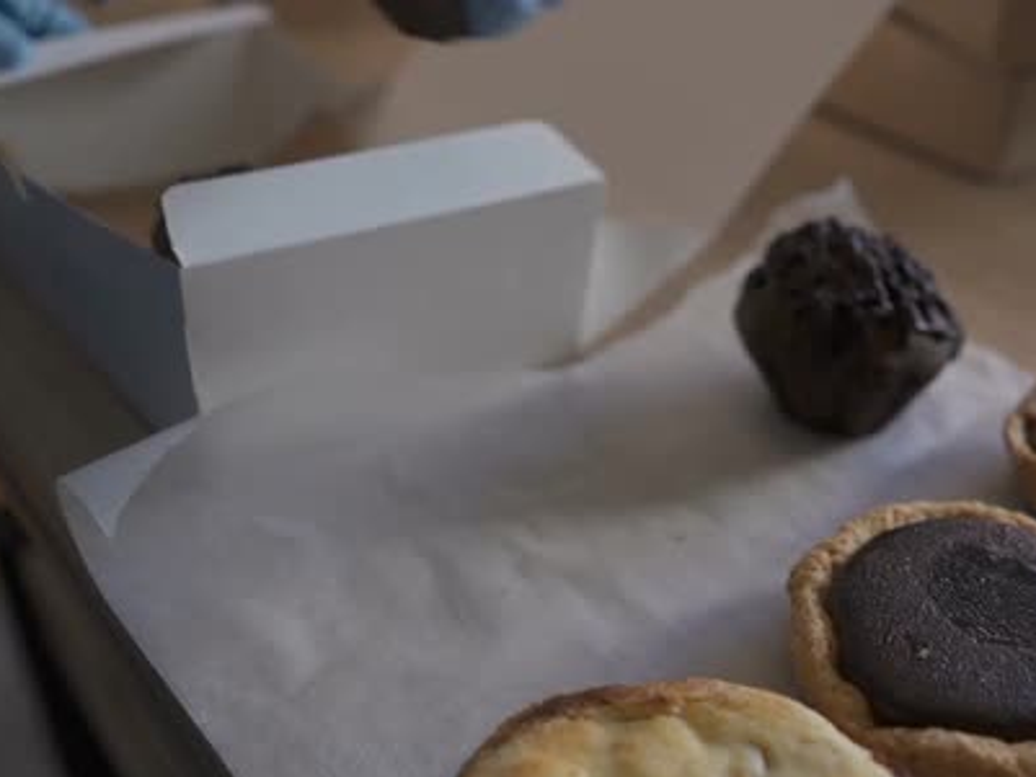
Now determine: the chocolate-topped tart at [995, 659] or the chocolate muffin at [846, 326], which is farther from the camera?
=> The chocolate muffin.
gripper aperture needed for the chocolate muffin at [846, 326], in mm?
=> 50 mm.
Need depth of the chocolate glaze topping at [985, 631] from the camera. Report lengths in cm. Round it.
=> 45 cm.
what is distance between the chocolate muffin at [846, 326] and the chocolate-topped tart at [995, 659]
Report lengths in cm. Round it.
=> 11 cm.
